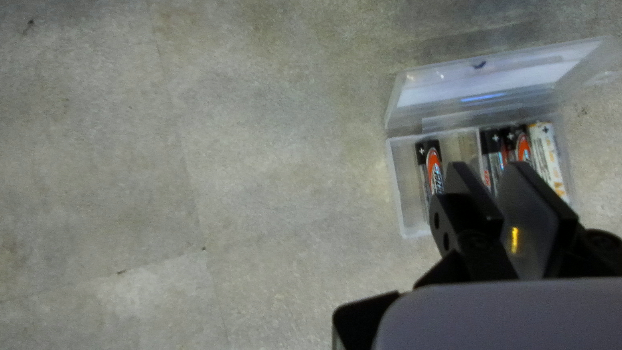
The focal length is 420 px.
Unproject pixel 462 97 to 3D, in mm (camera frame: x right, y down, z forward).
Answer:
(78, -40, 215)

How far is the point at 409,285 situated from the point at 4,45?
29.5 cm

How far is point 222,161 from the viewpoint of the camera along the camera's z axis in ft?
0.857

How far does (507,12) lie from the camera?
0.258 m

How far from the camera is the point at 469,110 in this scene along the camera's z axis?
0.235 metres

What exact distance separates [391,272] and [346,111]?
0.102 metres

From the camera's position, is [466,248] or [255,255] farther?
[255,255]

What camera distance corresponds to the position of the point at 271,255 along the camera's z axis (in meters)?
0.256

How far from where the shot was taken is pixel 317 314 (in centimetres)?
25.3

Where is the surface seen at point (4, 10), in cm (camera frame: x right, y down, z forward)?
(-19.5, -10.5, 27.3)

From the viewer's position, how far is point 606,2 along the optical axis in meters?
0.255

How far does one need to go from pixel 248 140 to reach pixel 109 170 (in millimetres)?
88

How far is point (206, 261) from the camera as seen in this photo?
0.847 feet

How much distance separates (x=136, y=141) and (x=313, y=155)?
111 millimetres

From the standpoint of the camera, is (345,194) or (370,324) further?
(345,194)

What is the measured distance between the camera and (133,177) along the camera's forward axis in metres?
0.263

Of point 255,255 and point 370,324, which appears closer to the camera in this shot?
point 370,324

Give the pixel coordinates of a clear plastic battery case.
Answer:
[409,215]
